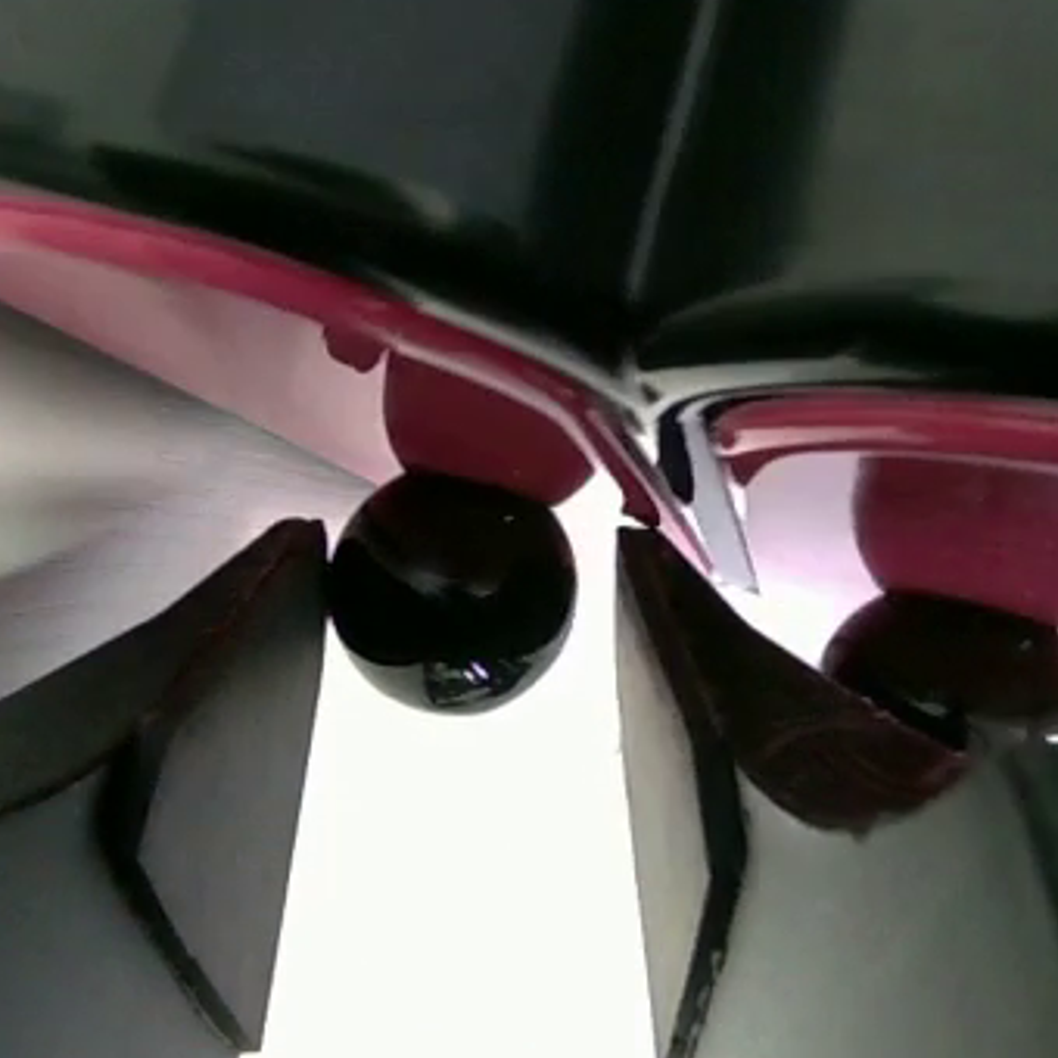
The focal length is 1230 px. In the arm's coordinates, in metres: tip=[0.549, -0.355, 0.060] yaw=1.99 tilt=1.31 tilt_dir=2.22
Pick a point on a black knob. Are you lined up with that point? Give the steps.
Black knob: at (455, 571)
Spot straight below the gripper: (467, 550)
Gap right in the image ≈ -0.010 m
Gap up in the image ≈ 0.007 m
Image right, in the arm's axes = (cos(yaw), sin(yaw)) = (cos(1.99), sin(1.99)) = (-0.407, 0.913)
Image up, in the arm's axes = (-sin(yaw), cos(yaw)) = (-0.913, -0.407)
Move = gap right · image right + gap up · image up = -0.010 · (-0.407, 0.913) + 0.007 · (-0.913, -0.407) = (-0.002, -0.012) m
New position = tip + move = (0.549, -0.355) + (-0.002, -0.012) = (0.547, -0.367) m
Distance to move = √((-0.002)² + (-0.012)²) = 0.012 m
Lined up (within 0.02 m)? 0.012 < 0.02, so yes
